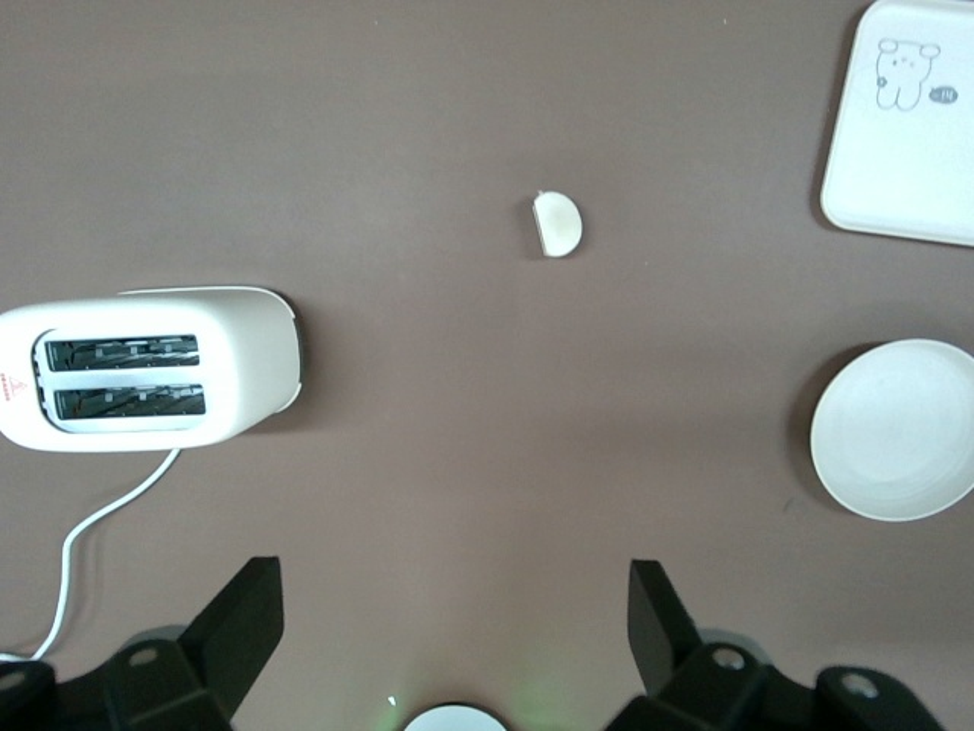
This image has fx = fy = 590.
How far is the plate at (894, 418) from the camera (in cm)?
65.7
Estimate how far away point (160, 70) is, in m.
0.593
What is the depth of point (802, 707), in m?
0.099
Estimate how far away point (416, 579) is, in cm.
68.6
